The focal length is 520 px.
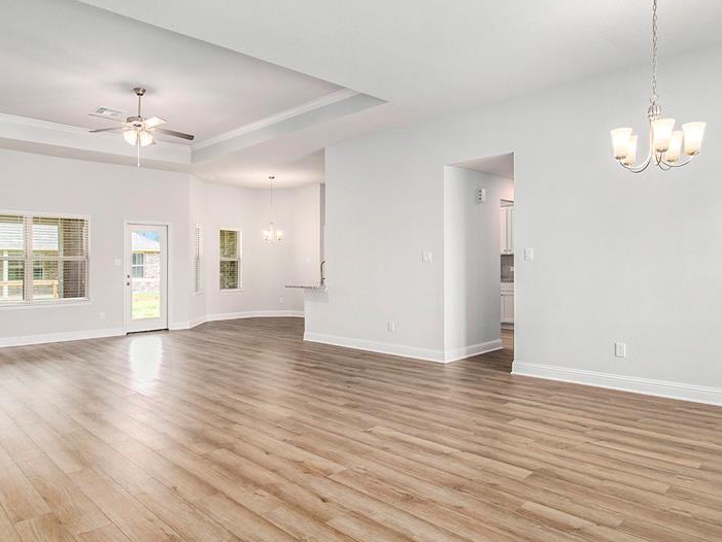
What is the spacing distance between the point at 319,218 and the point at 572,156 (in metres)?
6.97

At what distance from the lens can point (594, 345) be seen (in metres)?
5.30

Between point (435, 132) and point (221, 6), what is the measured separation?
353 cm

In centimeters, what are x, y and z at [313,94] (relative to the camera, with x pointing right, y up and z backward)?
(-59, 215, -620)

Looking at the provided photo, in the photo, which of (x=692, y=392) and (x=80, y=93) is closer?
(x=692, y=392)

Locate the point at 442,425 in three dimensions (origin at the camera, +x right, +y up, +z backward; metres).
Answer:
(0.60, -1.16, -3.98)

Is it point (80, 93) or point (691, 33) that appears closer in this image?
point (691, 33)

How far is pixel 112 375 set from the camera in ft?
18.2

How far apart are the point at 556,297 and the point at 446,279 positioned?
1350 mm

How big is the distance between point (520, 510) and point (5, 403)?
14.1 feet

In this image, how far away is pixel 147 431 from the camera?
3685mm

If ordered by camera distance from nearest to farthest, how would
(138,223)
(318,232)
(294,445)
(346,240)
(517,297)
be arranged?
1. (294,445)
2. (517,297)
3. (346,240)
4. (138,223)
5. (318,232)

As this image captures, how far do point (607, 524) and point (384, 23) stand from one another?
350 cm

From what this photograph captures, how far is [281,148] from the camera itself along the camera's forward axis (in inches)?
309

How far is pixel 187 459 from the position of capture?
318cm

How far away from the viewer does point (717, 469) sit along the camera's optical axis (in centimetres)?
321

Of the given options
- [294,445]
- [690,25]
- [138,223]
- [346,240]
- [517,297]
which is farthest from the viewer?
[138,223]

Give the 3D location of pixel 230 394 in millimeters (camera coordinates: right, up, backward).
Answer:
(-1243, -1158, -4822)

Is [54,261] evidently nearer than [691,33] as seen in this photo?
No

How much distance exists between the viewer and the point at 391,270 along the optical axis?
7029mm

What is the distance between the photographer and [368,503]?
2652 mm

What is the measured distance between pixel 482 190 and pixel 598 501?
16.2 feet

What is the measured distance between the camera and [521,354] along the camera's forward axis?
5.82 m
